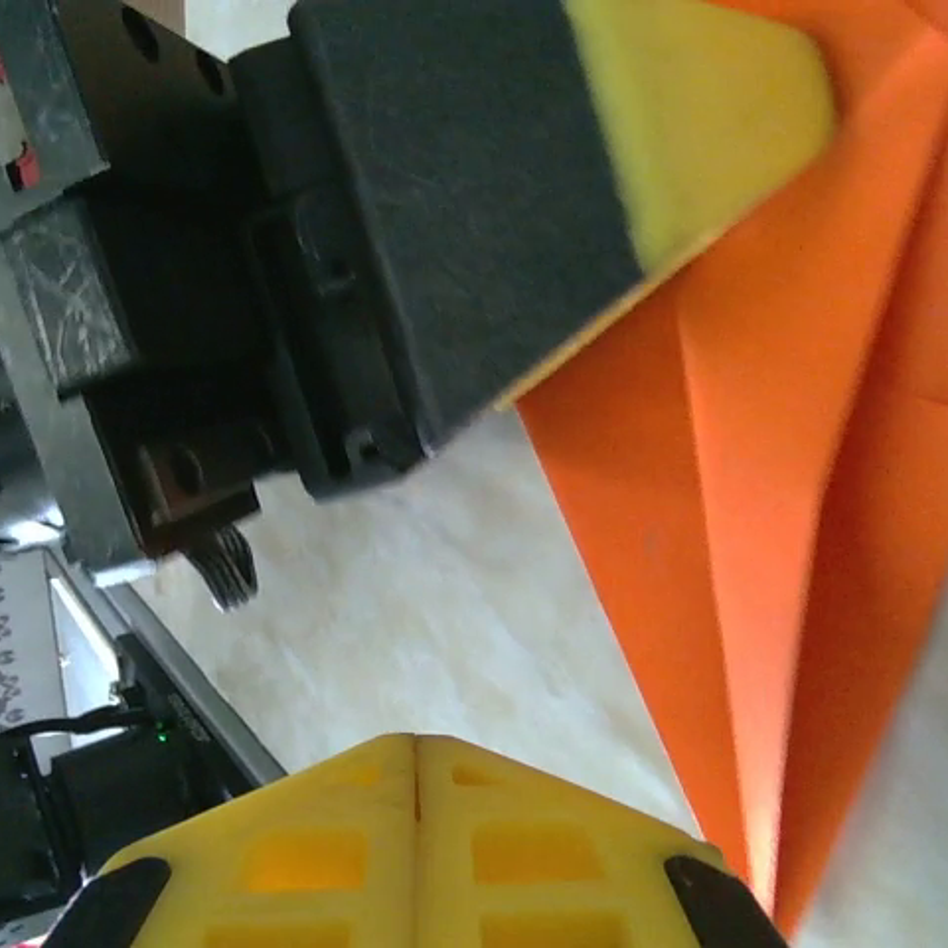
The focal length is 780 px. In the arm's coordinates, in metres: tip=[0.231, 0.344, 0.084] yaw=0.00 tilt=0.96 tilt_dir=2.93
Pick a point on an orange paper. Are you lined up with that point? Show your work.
Orange paper: pixel (715, 399)
Where the gripper would land if lowered straight down: (742, 621)
Error right in the image ≈ -0.009 m
Error up in the image ≈ 0.037 m
Image right, in the arm's axes = (cos(yaw), sin(yaw)) = (cos(0.00), sin(0.00)) = (1.000, 0.000)
Image up, in the arm's axes = (-sin(yaw), cos(yaw)) = (0.000, 1.000)
Move = error right × image right + error up × image up = -0.009 × (1.000, 0.000) + 0.037 × (0.000, 1.000) = (-0.009, 0.037) m
New position = tip + move = (0.231, 0.344) + (-0.009, 0.037) = (0.222, 0.381) m
Length of the move = √((-0.009)² + 0.037²) = 0.038 m
Lined up (within 0.02 m)? 0.038 ≥ 0.02, so no
